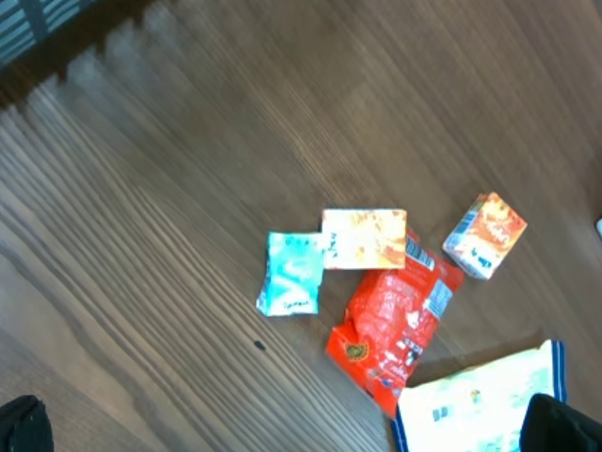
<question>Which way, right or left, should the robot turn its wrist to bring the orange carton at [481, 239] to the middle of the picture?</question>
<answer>Right.</answer>
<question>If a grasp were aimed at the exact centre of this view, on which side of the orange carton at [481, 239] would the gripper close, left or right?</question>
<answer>Left.</answer>
